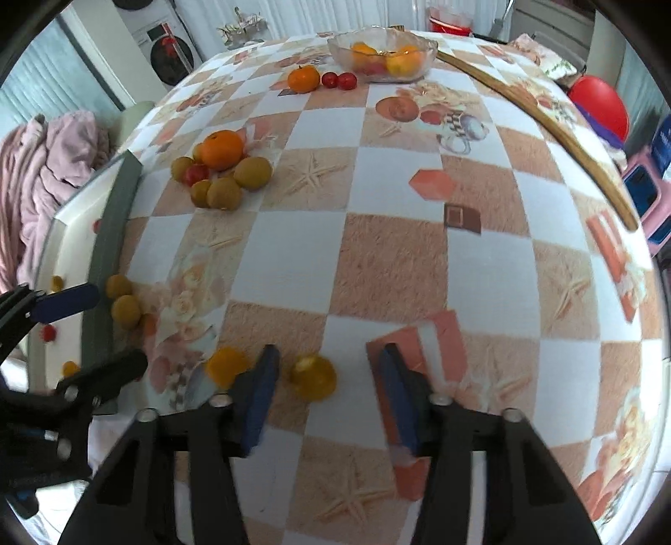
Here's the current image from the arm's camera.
- Using depth, how far is the spot at pixel (168, 341) from the spot at pixel (540, 253)? Use cm. Roughly is fine.
= 26
- Taking depth into account, what's the distance between the spot at pixel (340, 328) and the spot at pixel (360, 245)? Use cm. Roughly is fine.
= 5
- how far away is the spot at pixel (168, 341) from the camera in this shot
Use cm. Roughly is fine.
= 15
- Guess how far the spot at pixel (390, 175) is from the lens. Use cm. Roughly is fine.
= 16
- What depth would a depth sensor at the camera report for the spot at pixel (340, 328)? Use cm. Roughly is fine.
= 13
- Which object lies further away from the lens, the spot at pixel (299, 393) or the spot at pixel (214, 194)?
= spot at pixel (214, 194)
- Camera-to-spot at pixel (540, 253) range? Use cm. Roughly is fine.
= 13
- distance from camera to the spot at pixel (360, 245)? Use cm. Roughly is fine.
= 15
